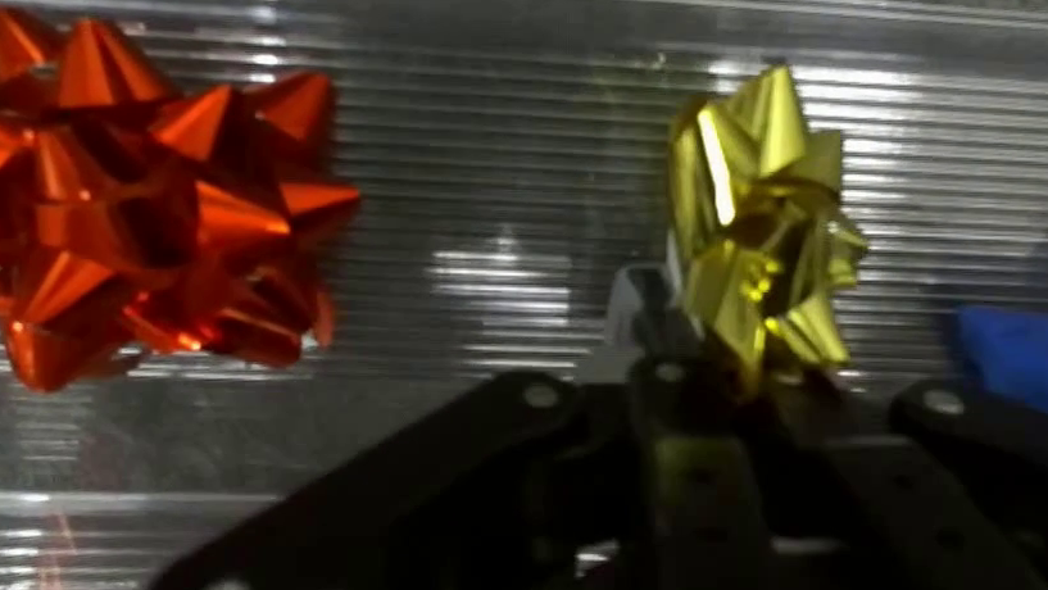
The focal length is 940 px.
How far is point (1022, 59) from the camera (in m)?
0.173
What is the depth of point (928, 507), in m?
0.093
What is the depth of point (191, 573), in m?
0.088
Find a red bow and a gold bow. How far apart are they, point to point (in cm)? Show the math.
Red bow: at (121, 216), depth: about 13.8 cm
Gold bow: at (762, 230), depth: about 13.4 cm
Difference across the image: about 9.3 cm
Depth difference = 13.8 - 13.4 = 0.4 cm
Total distance = sqrt(difference across the image^2 + depth difference^2) = sqrt(9.3^2 + 0.4^2) = 9.3 cm
